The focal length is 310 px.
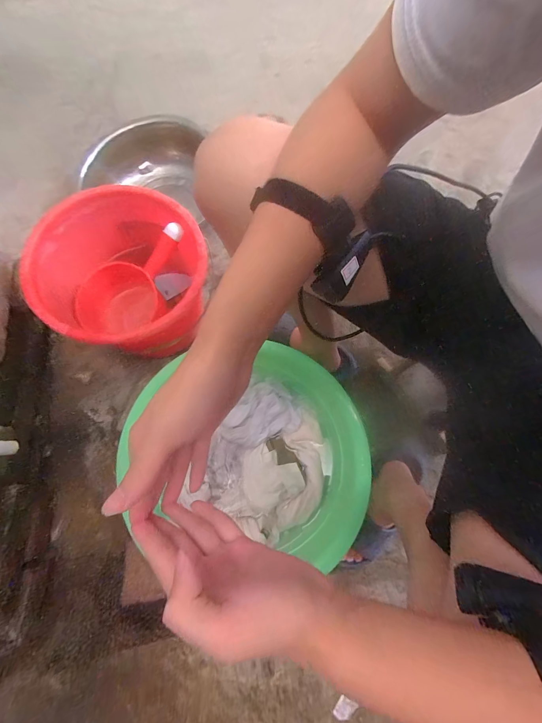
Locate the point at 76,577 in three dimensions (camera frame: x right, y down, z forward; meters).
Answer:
(-0.418, 0.464, 0.663)

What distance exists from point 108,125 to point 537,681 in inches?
57.93

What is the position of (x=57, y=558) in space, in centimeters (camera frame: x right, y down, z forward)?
(-45.8, 42.2, 66.1)

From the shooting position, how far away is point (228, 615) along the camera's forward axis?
0.560 ft

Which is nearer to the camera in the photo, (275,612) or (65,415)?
(275,612)

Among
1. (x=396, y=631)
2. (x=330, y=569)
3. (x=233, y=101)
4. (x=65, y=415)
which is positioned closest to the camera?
(x=396, y=631)

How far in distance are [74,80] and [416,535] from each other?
1604 millimetres

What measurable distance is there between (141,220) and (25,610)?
32.19 inches

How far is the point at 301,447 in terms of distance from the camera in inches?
24.99

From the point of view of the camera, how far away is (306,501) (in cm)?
60.9

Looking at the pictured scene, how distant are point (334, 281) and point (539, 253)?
0.153 meters

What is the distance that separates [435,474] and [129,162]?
1.107 m

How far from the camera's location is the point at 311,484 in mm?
612

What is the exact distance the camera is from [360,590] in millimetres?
634

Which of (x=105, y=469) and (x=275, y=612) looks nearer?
(x=275, y=612)

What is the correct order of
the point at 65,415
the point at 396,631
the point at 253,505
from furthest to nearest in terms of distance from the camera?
the point at 65,415 > the point at 253,505 > the point at 396,631

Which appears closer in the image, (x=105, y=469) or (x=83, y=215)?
(x=83, y=215)

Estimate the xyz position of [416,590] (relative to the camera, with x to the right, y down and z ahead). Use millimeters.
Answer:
(188, 294, 397)

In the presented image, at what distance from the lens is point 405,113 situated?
249mm

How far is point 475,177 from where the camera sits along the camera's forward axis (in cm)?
86.8

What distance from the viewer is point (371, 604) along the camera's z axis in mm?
212

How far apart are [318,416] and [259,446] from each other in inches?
5.36

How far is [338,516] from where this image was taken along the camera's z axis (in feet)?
1.830
